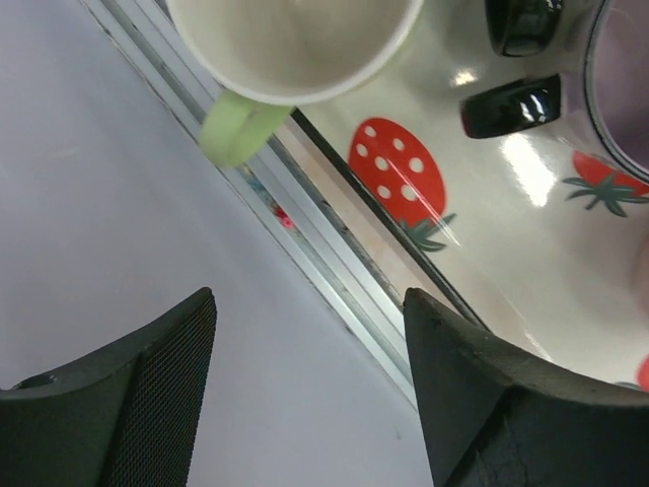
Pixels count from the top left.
- As a diptych made by cutting this image in two, which panel omits the mauve cup at pixel (635, 100), right or left?
- Left
- A bar sliding in from the right side of the image would reach which one last, the light green cup at pixel (285, 78) or the mauve cup at pixel (635, 100)?
- The light green cup
